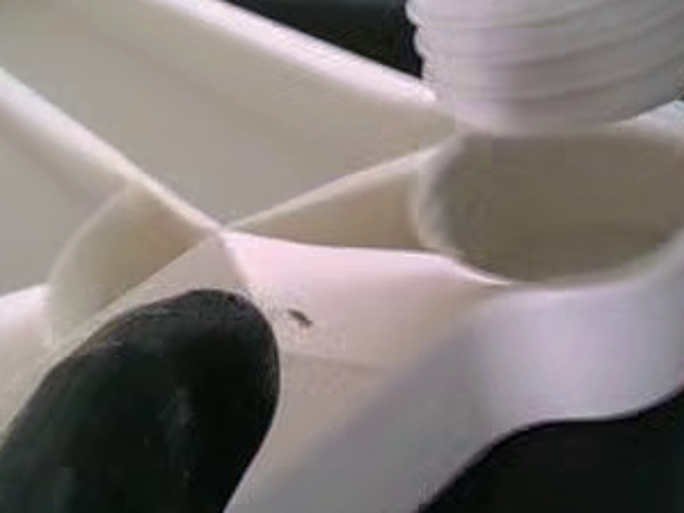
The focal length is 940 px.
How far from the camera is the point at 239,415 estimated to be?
0.092 meters

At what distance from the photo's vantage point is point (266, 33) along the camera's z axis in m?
0.242

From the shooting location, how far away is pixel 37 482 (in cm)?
6.5

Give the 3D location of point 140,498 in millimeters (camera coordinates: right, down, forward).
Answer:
(-15, 18, 71)

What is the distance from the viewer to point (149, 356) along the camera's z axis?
0.079 metres

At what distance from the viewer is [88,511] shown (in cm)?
6.5

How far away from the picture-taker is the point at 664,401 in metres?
0.173

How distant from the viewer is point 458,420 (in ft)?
0.541

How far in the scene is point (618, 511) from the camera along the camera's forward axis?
0.530 feet

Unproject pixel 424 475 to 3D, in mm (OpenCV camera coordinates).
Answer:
(15, 39, 166)

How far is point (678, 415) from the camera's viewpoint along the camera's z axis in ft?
0.562

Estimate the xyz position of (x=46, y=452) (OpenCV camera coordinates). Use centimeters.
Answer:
(-2.1, 1.4, 6.8)
